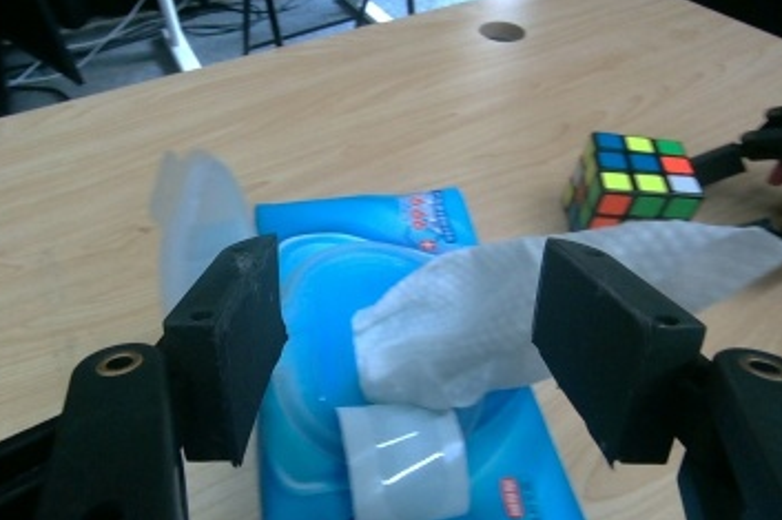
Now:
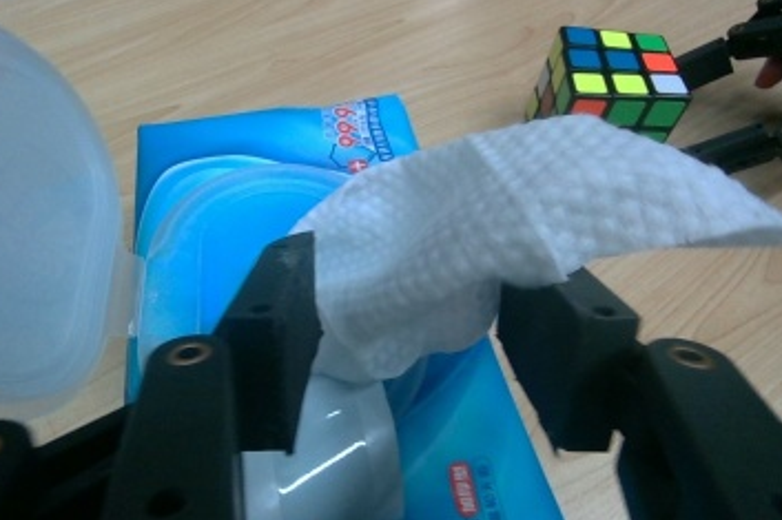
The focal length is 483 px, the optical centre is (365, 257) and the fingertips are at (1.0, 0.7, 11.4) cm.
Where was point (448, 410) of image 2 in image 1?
[499, 439]
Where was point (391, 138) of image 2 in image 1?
[453, 223]
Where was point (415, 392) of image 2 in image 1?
[475, 423]
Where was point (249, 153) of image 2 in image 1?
[343, 231]
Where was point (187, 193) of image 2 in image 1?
[299, 262]
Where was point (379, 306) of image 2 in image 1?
[463, 355]
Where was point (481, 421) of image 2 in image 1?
[524, 449]
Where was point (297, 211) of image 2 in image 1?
[387, 280]
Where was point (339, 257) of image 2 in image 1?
[418, 316]
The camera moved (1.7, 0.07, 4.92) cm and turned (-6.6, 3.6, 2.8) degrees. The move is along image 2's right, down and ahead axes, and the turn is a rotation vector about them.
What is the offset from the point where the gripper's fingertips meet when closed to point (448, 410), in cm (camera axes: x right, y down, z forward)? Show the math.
In image 1: (499, 439)
Lens distortion: small
Without the rotation = (499, 439) rotated by (6.6, -3.6, -2.8) degrees = (470, 370)
Shift in y = 370 − 410 = -40 px
Pixels from centre = 370 − 257 = 113 px
Depth = (focal length × move down − pixels from centre × move ahead) ÷ shift = (483 × 0.07 − 113 × 4.92) ÷ (-40) = (33.81 − 555.96) ÷ (-40) = -522.15 ÷ (-40) = 13.1 cm
Right of the camera = (x − centre x) × depth ÷ focal length = (448 − 365) × 13.1 ÷ 483 = 2.3 cm
Down from the camera = (y − centre y) × depth ÷ focal length = (410 − 257) × 13.1 ÷ 483 = 4.1 cm
From the fingertips = (right, down, depth) − fingertips = (2.3, 4.1, 13.1) − (1.0, 0.7, 11.4) = (1.3, 3.4, 1.7) cm
Is that point where the fingertips would close? no
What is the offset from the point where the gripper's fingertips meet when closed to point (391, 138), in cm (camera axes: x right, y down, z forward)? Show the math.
In image 1: (453, 223)
Lens distortion: small
Without the rotation = (453, 223) rotated by (6.6, -3.6, -2.8) degrees = (420, 163)
Shift in x = 420 − 391 = 29 px
Pixels from centre = 420 − 365 = 55 px
Depth = (focal length × move right − pixels from centre × move ahead) ÷ shift = (483 × 1.7 − 55 × 4.92) ÷ 29 = (821.1 − 270.6) ÷ 29 = 550.5 ÷ 29 = 19.0 cm
Right of the camera = (x − centre x) × depth ÷ focal length = (391 − 365) × 19.0 ÷ 483 = 1.0 cm
Down from the camera = (y − centre y) × depth ÷ focal length = (138 − 257) × 19.0 ÷ 483 = -4.7 cm
From the fingertips = (right, down, depth) − fingertips = (1.0, -4.7, 19.0) − (1.0, 0.7, 11.4) = (0.0, -5.4, 7.6) cm
Is that point where the fingertips would close? no
